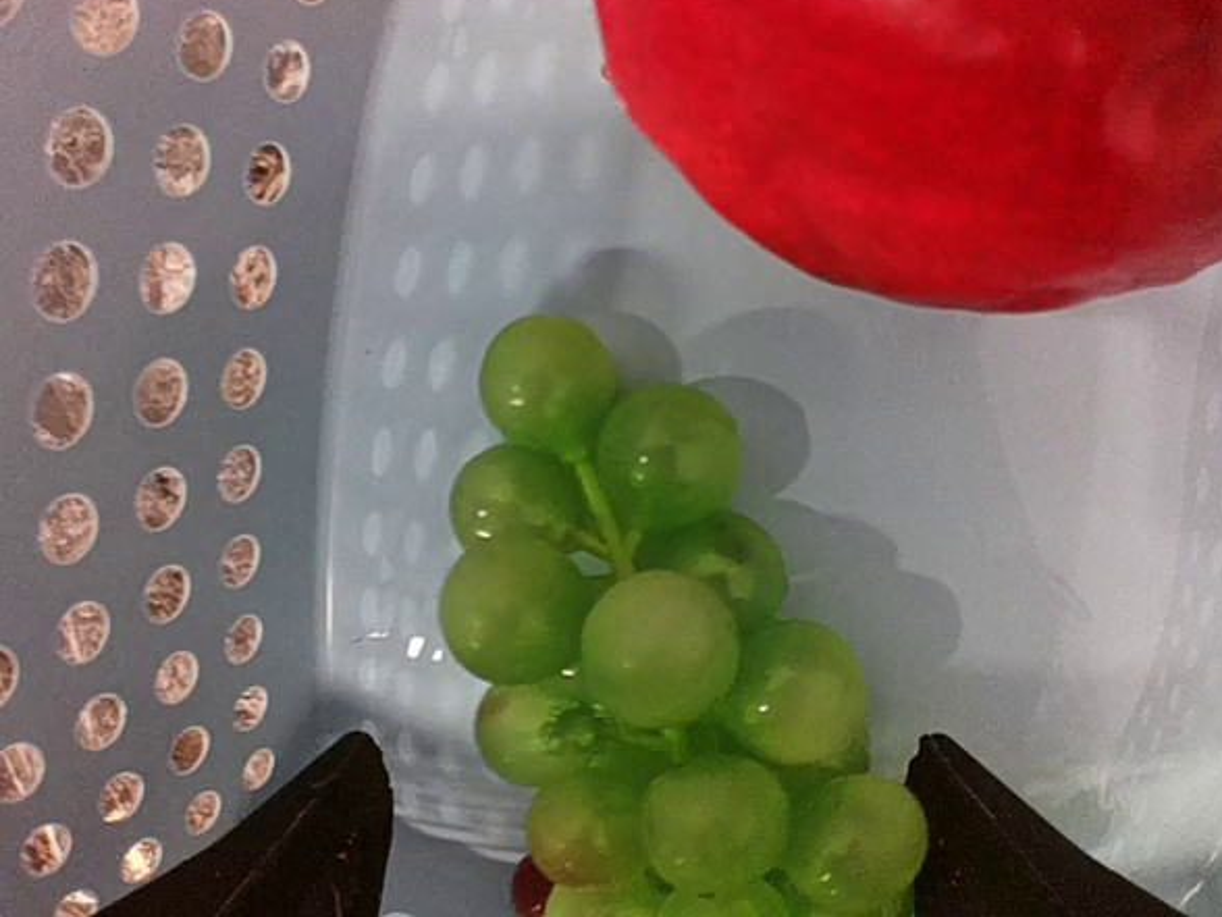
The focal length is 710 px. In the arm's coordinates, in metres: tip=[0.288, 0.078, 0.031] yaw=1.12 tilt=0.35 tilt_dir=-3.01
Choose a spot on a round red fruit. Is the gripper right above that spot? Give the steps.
Round red fruit: pixel (977, 86)
Spot straight below the gripper: (648, 780)
Offset right in the picture ≈ 0.029 m
Offset up in the picture ≈ 0.081 m
Picture right, in the arm's axes = (cos(yaw), sin(yaw)) = (cos(1.12), sin(1.12)) = (0.436, 0.900)
Picture up, in the arm's axes = (-sin(yaw), cos(yaw)) = (-0.900, 0.436)
Move = offset right × picture right + offset up × picture up = 0.029 × (0.436, 0.900) + 0.081 × (-0.900, 0.436) = (-0.060, 0.061) m
Target = tip + move = (0.288, 0.078) + (-0.060, 0.061) = (0.228, 0.139) m
Distance to move = √((-0.060)² + 0.061²) = 0.086 m
Lined up (within 0.02 m)? 0.086 ≥ 0.02, so no
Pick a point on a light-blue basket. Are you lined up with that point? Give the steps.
Light-blue basket: pixel (167, 335)
Spot straight below the gripper: (648, 780)
Offset right in the picture ≈ -0.059 m
Offset up in the picture ≈ 0.065 m
Picture right, in the arm's axes = (cos(yaw), sin(yaw)) = (cos(1.12), sin(1.12)) = (0.436, 0.900)
Picture up, in the arm's axes = (-sin(yaw), cos(yaw)) = (-0.900, 0.436)
Move = offset right × picture right + offset up × picture up = -0.059 × (0.436, 0.900) + 0.065 × (-0.900, 0.436) = (-0.084, -0.025) m
Target = tip + move = (0.288, 0.078) + (-0.084, -0.025) = (0.204, 0.053) m
Distance to move = √((-0.084)² + (-0.025)²) = 0.088 m
Lined up (within 0.02 m)? 0.088 ≥ 0.02, so no
